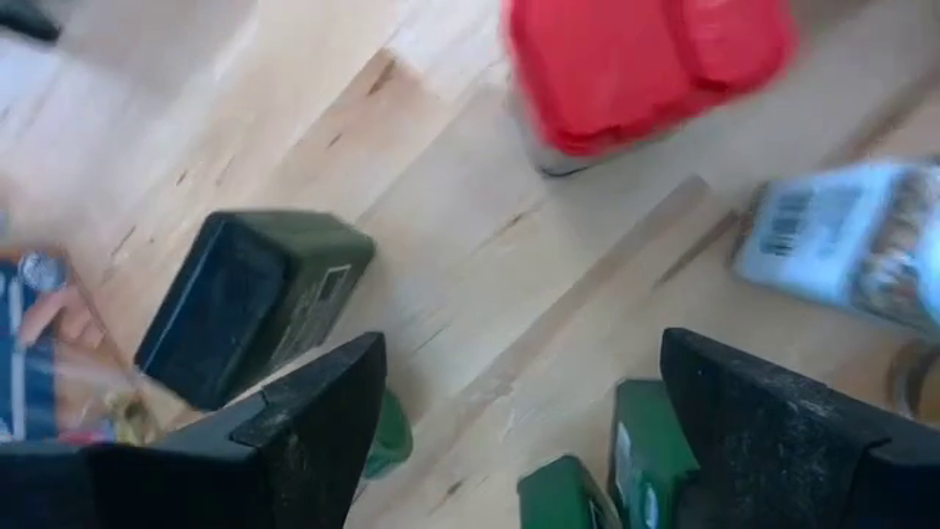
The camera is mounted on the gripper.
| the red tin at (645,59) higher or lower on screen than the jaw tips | Higher. |
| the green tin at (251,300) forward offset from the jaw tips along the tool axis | 2.6 centimeters. |
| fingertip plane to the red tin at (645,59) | 3.1 centimeters. |
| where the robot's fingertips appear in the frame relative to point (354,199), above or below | Below. |
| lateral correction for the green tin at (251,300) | Left. |
